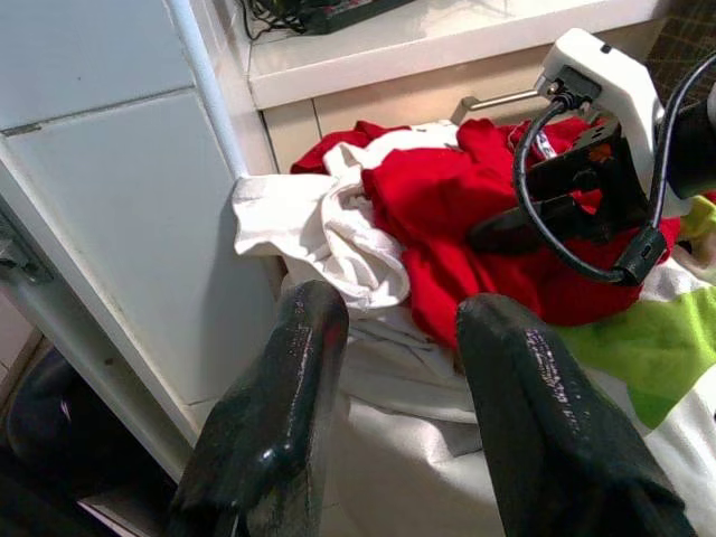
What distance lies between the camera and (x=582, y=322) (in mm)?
260

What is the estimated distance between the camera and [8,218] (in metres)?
0.27

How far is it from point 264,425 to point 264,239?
242 mm

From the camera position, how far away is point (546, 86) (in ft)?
0.76

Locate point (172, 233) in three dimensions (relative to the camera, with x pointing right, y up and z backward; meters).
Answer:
(-0.131, 0.024, -0.316)

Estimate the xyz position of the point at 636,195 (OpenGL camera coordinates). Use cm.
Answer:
(13.5, 3.6, -22.3)

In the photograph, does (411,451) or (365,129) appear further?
(365,129)

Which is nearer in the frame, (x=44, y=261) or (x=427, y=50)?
(x=44, y=261)

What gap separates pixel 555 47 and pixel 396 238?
0.438ft

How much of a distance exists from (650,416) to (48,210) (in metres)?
0.37

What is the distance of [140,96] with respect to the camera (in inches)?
10.14

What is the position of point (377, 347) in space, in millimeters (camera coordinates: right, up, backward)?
(10, -51, -290)

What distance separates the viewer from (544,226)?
0.675ft

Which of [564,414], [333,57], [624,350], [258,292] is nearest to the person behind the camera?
[564,414]

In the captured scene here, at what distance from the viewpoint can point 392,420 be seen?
296 millimetres

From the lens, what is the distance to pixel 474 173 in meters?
0.30

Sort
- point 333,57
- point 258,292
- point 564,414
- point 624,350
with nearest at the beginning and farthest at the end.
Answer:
1. point 564,414
2. point 624,350
3. point 258,292
4. point 333,57

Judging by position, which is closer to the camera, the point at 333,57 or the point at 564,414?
the point at 564,414

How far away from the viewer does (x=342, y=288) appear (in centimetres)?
27.0

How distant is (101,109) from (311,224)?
0.14 metres

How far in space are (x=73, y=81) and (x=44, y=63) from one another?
1.4 cm

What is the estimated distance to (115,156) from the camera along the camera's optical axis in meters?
0.27

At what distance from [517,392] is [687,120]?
204 millimetres
